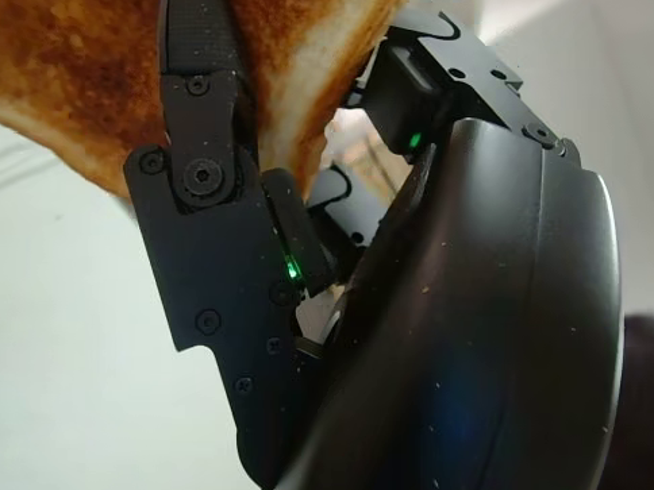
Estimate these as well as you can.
Q1. What's the camera depth reading for point <246, 361> (mm)? Roughly is fine.
A1. 72 mm

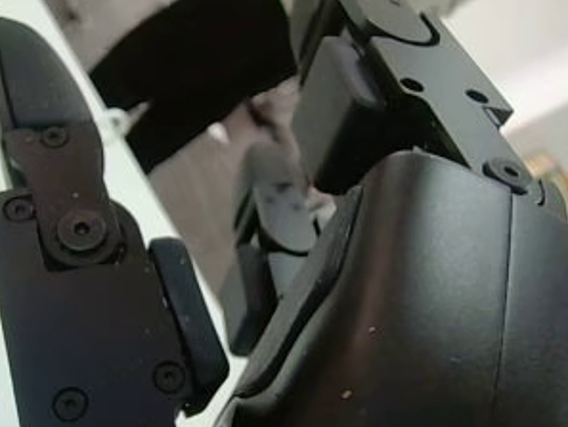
Q2. What's the camera depth reading for point <48, 203> (mm)? Roughly is fine.
A2. 80 mm

